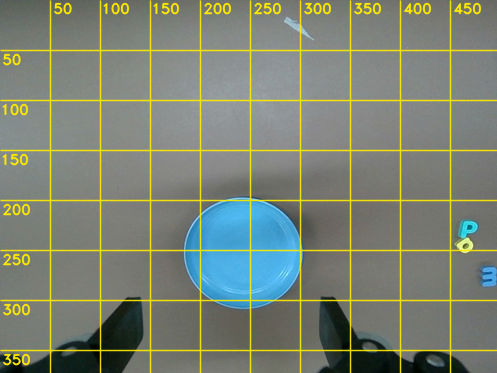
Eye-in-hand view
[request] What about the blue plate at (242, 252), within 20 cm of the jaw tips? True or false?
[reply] false
